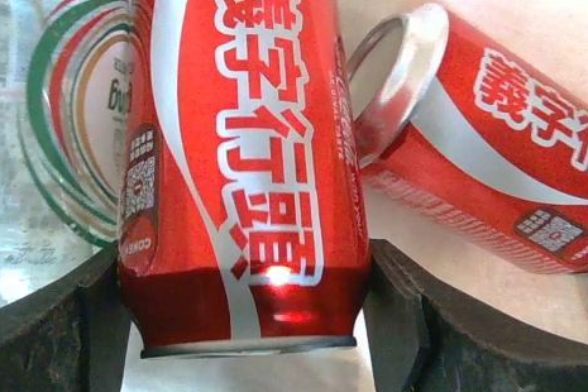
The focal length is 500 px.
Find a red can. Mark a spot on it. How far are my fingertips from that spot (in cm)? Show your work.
Where the fingertips would meet: at (250, 246), depth ~ 14.9 cm
Red can: at (243, 237), depth ~ 10.6 cm
Ahead = object depth - fingertip depth = 10.6 - 14.9 = -4.3 cm
Right of the fingertips ~ 0.1 cm
Down from the fingertips ~ -0.7 cm
Distance = sqrt(ahead**2 + right**2 + down**2) = sqrt((-4.3)**2 + 0.1**2 + (-0.7)**2) = 4.4 cm
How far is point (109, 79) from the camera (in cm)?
14.3
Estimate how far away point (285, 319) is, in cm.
10.5
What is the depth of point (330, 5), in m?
0.139
